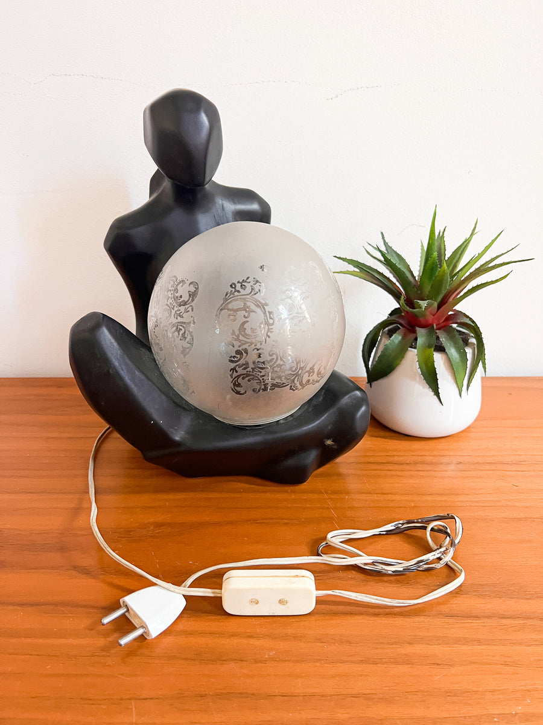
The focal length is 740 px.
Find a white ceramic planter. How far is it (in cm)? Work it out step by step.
Position in the image: (420, 402)
Edges: (365, 391), (480, 402)
Size in the image = sqrt((480 - 365)^2 + (402 - 391)^2) = 116 px
True size ≈ 10.5 cm
Depth = focal length * true size / size in the image = 740 * 10.5 / 116 = 67.0 cm
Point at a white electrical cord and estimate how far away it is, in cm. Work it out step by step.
Position in the image: (337, 560)
Edges: (94, 534), (462, 569)
Size in the image = sqrt((462 - 94)^2 + (569 - 534)^2) = 370 px
True size ≈ 26.3 cm
Depth = focal length * true size / size in the image = 740 * 26.3 / 370 = 52.6 cm
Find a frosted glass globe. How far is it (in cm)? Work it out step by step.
Position in the image: (247, 322)
Edges: (234, 222), (260, 423)
Size in the image = sqrt((260 - 234)^2 + (423 - 222)^2) = 203 px
True size ≈ 14.3 cm
Depth = focal length * true size / size in the image = 740 * 14.3 / 203 = 52.1 cm
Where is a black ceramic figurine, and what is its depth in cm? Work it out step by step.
Position in the image: (130, 354)
Edges: (145, 111), (234, 473)
Size in the image = sqrt((234 - 145)^2 + (473 - 111)^2) = 373 px
True size ≈ 30.2 cm
Depth = focal length * true size / size in the image = 740 * 30.2 / 373 = 59.9 cm
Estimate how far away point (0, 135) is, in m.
0.722
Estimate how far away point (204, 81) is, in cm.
70.2
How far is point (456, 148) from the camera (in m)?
0.737
